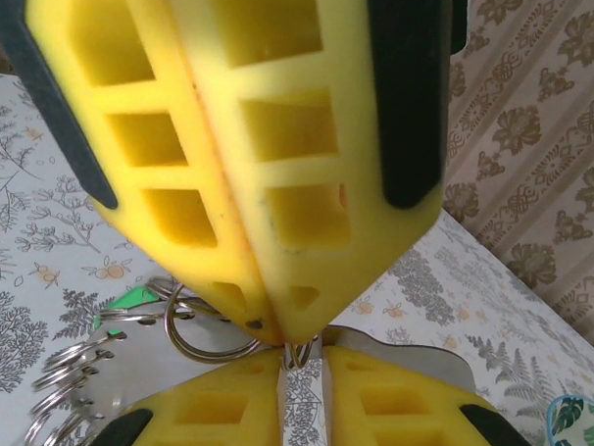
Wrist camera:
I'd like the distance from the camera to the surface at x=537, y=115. 0.52 metres
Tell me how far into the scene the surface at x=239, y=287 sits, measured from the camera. 0.06 metres
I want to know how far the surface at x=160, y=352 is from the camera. 0.10 metres
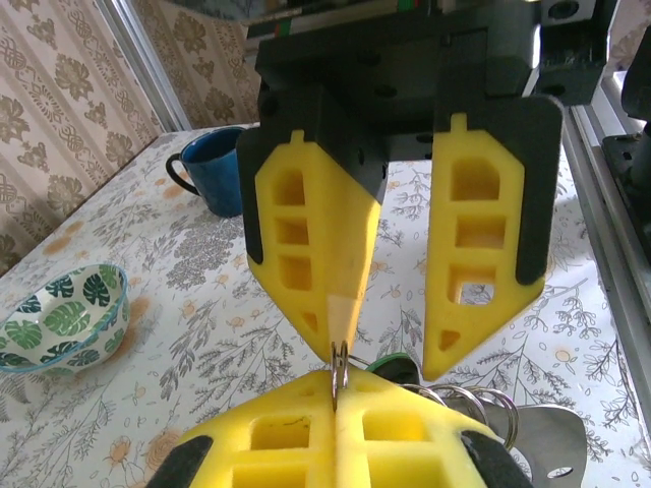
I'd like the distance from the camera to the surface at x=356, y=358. 0.32 metres
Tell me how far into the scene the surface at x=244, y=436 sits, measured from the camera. 0.07 metres
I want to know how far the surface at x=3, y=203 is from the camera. 0.55 metres
